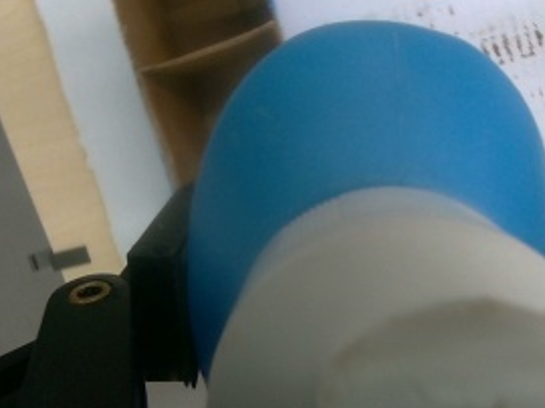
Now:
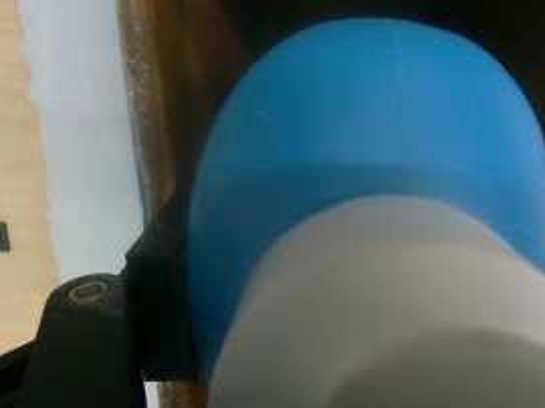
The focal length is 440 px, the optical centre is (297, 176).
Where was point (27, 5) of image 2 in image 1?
[77, 118]
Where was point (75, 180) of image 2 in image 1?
[122, 206]
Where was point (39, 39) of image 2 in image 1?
[87, 134]
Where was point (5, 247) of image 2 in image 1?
[88, 260]
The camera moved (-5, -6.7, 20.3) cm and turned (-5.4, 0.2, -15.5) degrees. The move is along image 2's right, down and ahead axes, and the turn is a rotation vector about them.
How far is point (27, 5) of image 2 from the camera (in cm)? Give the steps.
Match in image 1: (77, 118)
Lens distortion: small
With the camera's turn undone = (77, 118) rotated by (5.4, -0.2, 15.5) degrees = (100, 17)
Shift in x = 100 - 27 = 73 px
Pixels from centre = 100 - 297 = -197 px
Depth = (focal length · move right - pixels from centre · move ahead) / shift = (440 · (-5) - (-197) · 20.3) / 73 = (-2200 - (-3999.1)) / 73 = 1799.1 / 73 = 24.6 cm
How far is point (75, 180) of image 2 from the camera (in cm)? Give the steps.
Match in image 1: (122, 206)
Lens distortion: small
With the camera's turn undone = (122, 206) rotated by (5.4, -0.2, 15.5) degrees = (124, 117)
Shift in y = 117 - 180 = -63 px
Pixels from centre = 117 - 176 = -59 px
Depth = (focal length · move down - pixels from centre · move ahead) / shift = (440 · (-6.7) - (-59) · 20.3) / (-63) = (-2948 - (-1197.7)) / (-63) = -1750.3 / (-63) = 27.8 cm
